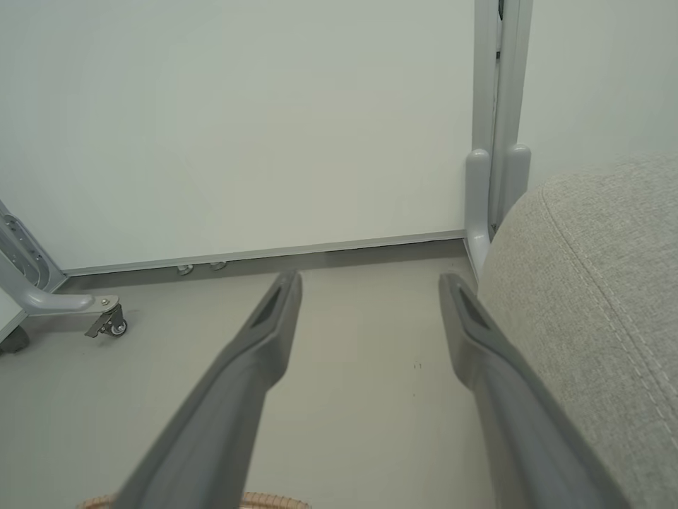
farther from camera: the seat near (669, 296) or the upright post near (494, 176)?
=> upright post
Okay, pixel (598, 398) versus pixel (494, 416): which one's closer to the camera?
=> pixel (494, 416)
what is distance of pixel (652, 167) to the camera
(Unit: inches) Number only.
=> 9.0
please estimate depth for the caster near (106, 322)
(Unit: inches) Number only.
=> 27.7
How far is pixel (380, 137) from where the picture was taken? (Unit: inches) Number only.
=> 22.6
